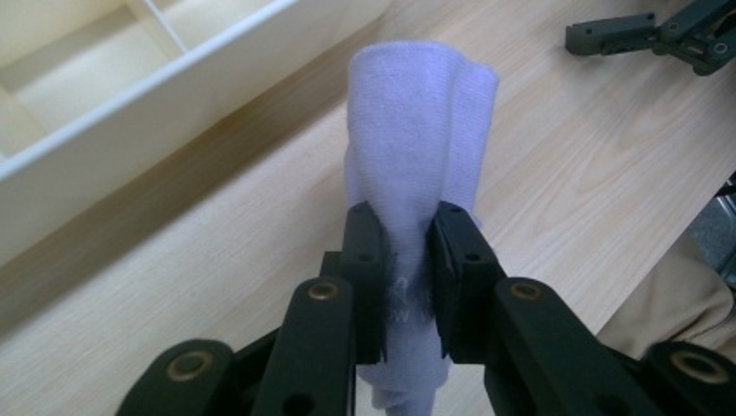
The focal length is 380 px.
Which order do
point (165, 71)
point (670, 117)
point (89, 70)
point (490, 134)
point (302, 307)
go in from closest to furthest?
point (302, 307) < point (165, 71) < point (89, 70) < point (490, 134) < point (670, 117)

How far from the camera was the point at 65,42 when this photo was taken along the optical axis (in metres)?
0.15

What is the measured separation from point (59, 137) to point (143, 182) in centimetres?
7.9

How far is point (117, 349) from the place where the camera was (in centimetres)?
15.1

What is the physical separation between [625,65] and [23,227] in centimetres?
31.0

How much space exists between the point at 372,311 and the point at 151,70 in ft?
0.48

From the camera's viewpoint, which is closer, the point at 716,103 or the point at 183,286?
the point at 183,286

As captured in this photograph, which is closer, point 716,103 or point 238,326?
point 238,326

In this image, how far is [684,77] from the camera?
24.9 cm

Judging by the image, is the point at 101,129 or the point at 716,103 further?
the point at 716,103

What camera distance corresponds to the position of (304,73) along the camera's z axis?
0.18m

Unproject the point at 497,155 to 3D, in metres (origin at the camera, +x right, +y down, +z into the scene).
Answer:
(0.071, -0.029, 0.206)

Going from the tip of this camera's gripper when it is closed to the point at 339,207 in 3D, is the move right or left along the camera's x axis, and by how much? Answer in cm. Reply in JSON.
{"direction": "left", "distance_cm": 2.3}

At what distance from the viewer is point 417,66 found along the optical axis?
8.0 cm

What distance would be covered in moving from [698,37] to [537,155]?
95 mm

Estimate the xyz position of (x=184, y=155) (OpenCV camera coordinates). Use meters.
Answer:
(-0.079, -0.023, 0.162)

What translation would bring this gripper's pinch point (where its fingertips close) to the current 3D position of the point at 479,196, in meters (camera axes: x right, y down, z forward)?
(0.050, -0.014, 0.088)

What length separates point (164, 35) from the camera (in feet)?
0.47

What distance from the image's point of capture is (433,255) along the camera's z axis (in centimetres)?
9.4

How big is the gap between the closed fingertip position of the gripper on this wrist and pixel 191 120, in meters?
0.09

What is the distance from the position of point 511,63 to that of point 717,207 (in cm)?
137.6

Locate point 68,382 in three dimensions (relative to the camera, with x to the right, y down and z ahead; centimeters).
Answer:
(-11.7, 6.8, 14.5)

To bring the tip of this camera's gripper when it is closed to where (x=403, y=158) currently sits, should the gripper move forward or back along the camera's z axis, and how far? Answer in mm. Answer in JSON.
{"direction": "back", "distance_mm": 29}

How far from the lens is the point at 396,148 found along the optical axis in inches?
3.30

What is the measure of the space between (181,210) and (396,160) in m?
0.12

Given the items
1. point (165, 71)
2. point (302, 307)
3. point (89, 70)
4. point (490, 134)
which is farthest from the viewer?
point (490, 134)

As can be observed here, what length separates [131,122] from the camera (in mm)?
98
